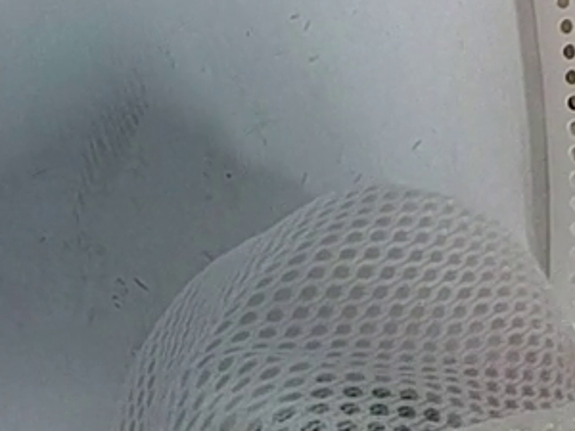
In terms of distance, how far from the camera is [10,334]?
0.187 meters

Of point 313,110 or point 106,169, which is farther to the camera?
point 313,110

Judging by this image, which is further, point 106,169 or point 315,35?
point 315,35

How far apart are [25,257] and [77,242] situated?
0.018 meters

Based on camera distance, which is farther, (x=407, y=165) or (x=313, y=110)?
(x=407, y=165)

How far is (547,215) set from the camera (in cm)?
38.7

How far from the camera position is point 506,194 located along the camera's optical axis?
1.164ft

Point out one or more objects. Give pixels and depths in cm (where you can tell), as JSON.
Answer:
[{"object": "table", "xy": [23, 158], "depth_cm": 18.7}, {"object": "laundry bag", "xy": [347, 324]}]

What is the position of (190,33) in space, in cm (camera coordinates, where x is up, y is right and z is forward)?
(6.4, -3.3, 22.3)

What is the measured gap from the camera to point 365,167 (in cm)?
27.9

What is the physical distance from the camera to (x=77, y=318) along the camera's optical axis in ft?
0.662

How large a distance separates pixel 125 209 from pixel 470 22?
0.215 meters

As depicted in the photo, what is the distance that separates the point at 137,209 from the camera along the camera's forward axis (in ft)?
0.700

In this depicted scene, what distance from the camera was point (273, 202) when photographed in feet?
0.819

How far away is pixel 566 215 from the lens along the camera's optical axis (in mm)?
373

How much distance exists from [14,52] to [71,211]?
5.3cm

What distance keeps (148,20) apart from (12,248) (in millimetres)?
89

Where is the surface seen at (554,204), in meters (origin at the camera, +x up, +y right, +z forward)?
(0.006, 0.163, 0.379)
